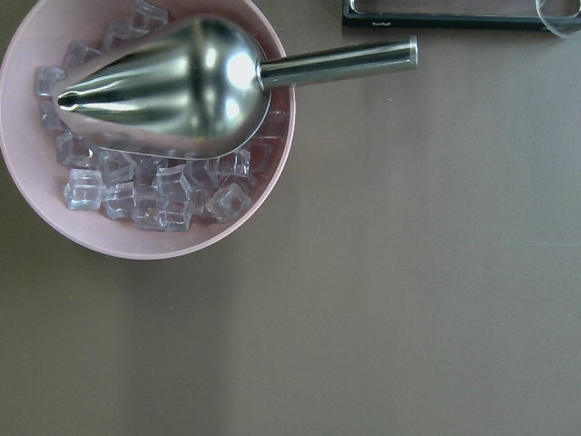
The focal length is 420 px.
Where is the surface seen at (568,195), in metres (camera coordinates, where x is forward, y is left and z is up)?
(0.374, -0.247, 0.019)

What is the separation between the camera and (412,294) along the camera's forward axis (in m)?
0.377

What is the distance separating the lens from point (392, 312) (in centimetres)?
37.8

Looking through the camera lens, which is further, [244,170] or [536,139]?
[536,139]

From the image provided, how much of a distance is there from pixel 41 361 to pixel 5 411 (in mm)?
58

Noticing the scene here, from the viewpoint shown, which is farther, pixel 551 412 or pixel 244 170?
pixel 551 412

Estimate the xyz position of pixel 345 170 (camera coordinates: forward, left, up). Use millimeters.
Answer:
(375, -48, 41)

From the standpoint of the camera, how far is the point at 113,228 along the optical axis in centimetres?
31.8

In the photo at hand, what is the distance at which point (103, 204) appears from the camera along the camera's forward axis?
12.72 inches

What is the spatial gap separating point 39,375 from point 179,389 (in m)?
0.129

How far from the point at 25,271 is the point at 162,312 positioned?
130mm

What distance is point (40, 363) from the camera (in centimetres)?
38.2

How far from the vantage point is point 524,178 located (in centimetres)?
37.4

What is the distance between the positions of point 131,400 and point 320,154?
0.282 metres

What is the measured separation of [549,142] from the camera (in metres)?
0.373

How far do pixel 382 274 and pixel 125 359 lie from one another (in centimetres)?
24.5

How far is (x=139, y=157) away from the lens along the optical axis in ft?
1.038

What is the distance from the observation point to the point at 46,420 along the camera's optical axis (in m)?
0.383

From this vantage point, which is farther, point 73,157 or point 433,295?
point 433,295

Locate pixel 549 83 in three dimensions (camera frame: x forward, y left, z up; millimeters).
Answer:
(372, -229, 119)

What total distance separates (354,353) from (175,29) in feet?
0.978
